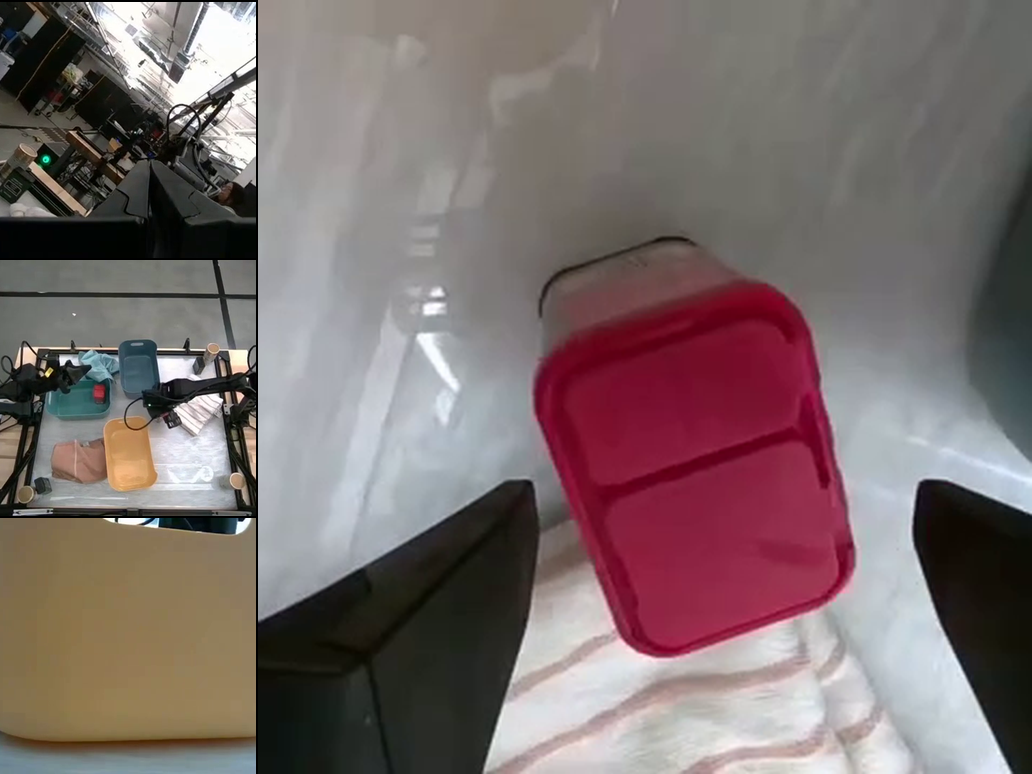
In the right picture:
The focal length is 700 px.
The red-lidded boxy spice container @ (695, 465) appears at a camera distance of eleven centimetres.
